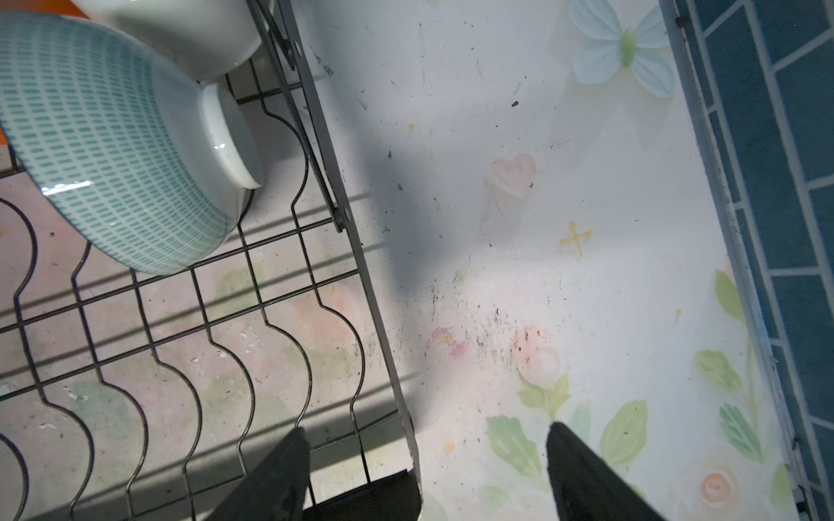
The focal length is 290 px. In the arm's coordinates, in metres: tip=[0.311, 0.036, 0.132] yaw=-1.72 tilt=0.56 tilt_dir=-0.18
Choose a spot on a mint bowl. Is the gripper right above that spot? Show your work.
Mint bowl: at (112, 148)
Where the gripper would land: (419, 361)
Offset right in the picture ≈ -0.123 m
Offset up in the picture ≈ 0.096 m
Picture right, in the arm's axes = (cos(yaw), sin(yaw)) = (cos(-1.72), sin(-1.72)) = (-0.149, -0.989)
Picture up, in the arm's axes = (-sin(yaw), cos(yaw)) = (0.989, -0.149)
Move = offset right × picture right + offset up × picture up = -0.123 × (-0.149, -0.989) + 0.096 × (0.989, -0.149) = (0.113, 0.107) m
Target = tip + move = (0.311, 0.036) + (0.113, 0.107) = (0.424, 0.143) m
Distance to move = √(0.113² + 0.107²) = 0.156 m
Lined up (within 0.02 m)? 0.156 ≥ 0.02, so no
